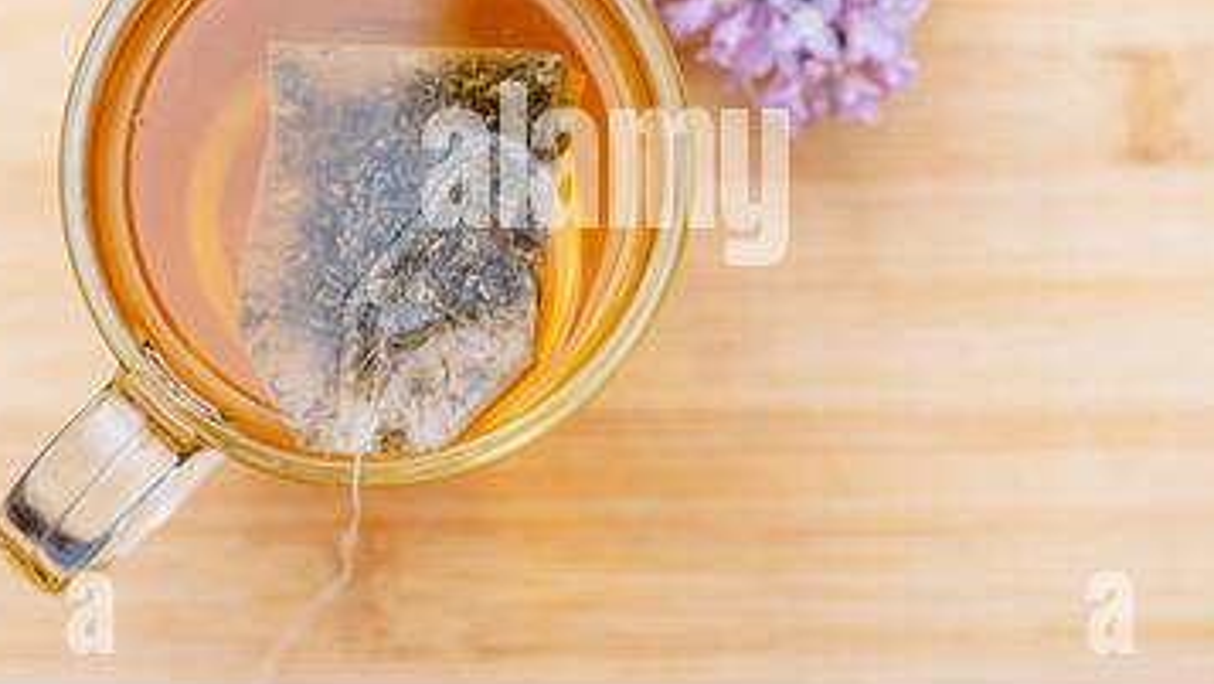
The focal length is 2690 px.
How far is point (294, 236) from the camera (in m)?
0.376
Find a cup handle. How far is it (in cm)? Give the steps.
Position in the image: (96, 491)
Edges: (11, 559), (171, 437)
Apparent size = √((171 - 11)² + (559 - 437)²) = 201 px
True size ≈ 2.7 cm
Depth = focal length × true size / apparent size = 2690 × 2.7 / 201 = 36.1 cm
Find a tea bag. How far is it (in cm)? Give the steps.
Position in the image: (399, 239)
Edges: (355, 450), (436, 52)
Apparent size = √((436 - 355)² + (450 - 52)²) = 406 px
True size ≈ 5.7 cm
Depth = focal length × true size / apparent size = 2690 × 5.7 / 406 = 37.8 cm
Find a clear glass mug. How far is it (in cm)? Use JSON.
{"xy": [141, 331], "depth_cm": 37.3}
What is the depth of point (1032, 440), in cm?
43.7
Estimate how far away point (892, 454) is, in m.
0.435
